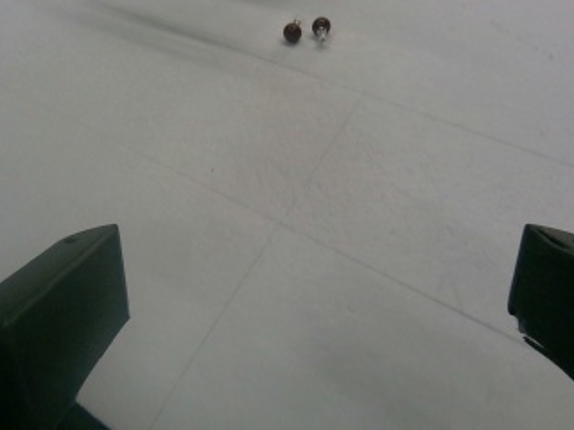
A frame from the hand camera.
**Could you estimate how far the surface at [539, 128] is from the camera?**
0.201 m.

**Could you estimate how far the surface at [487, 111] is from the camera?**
0.209 m.

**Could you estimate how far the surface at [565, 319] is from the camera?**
0.078 m.

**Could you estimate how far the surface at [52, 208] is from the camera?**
0.203 m.

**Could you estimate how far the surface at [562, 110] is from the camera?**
0.206 m.

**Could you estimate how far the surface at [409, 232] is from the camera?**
0.181 m.

